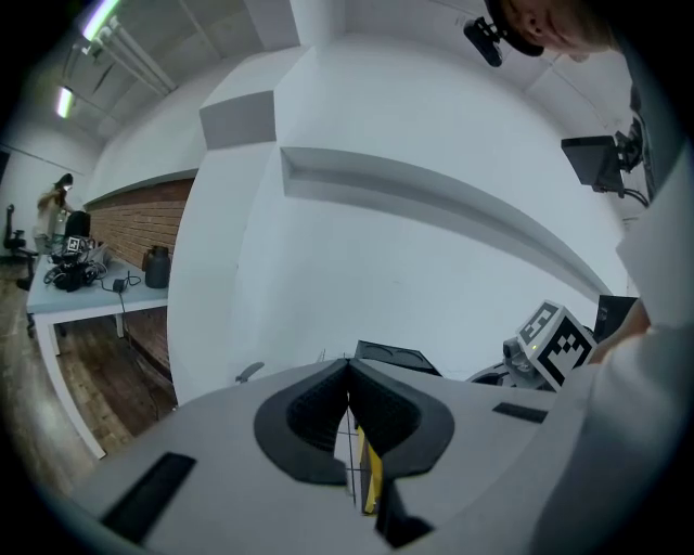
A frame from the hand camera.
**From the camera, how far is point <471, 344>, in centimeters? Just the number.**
67.0

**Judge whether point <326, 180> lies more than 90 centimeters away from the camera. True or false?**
False.

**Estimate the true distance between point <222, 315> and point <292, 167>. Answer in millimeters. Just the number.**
709

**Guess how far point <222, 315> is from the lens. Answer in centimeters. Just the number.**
50.8

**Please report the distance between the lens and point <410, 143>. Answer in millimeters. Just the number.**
514

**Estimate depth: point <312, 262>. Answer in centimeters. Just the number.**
68.7

